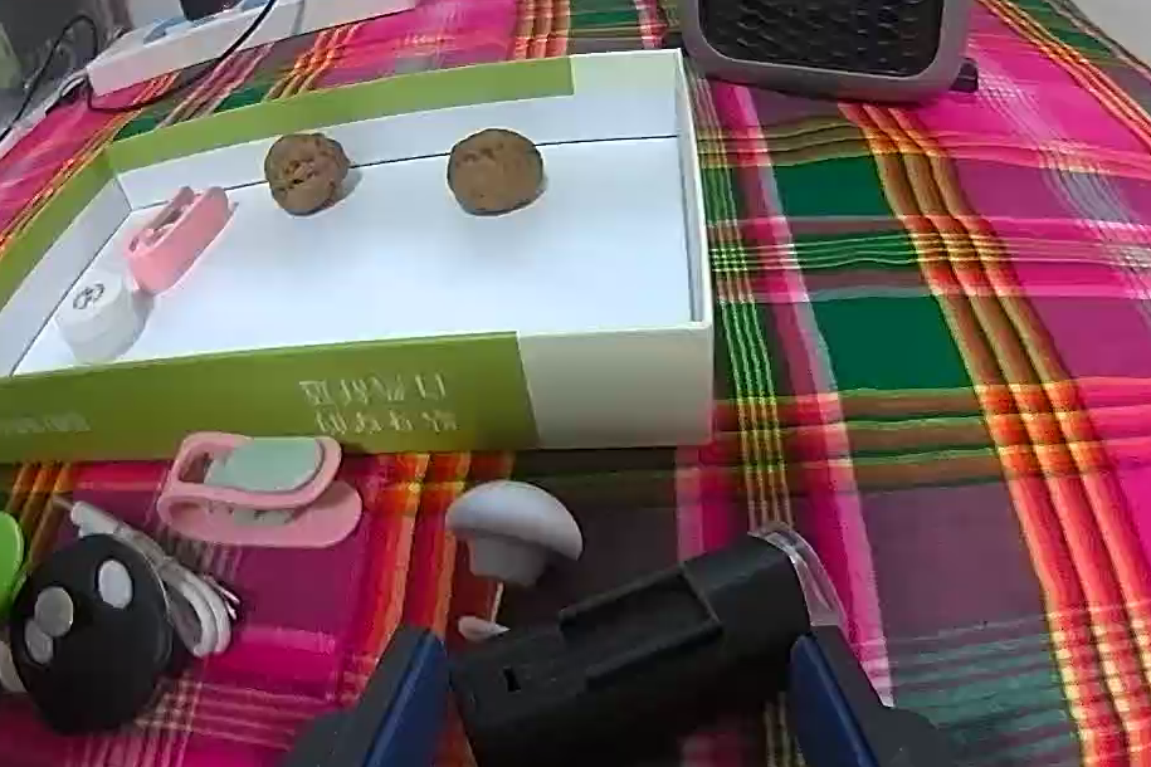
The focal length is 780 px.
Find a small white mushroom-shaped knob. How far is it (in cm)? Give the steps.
Location: (515, 527)
Opposite edges: (488, 483), (540, 575)
Apparent size = √((540 − 488)² + (575 − 483)²) = 106 px
Actual size ≈ 1.9 cm
Depth = focal length × actual size / apparent size = 780 × 1.9 / 106 = 14.0 cm
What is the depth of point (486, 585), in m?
0.154
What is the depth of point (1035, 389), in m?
0.174
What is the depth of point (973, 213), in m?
0.225
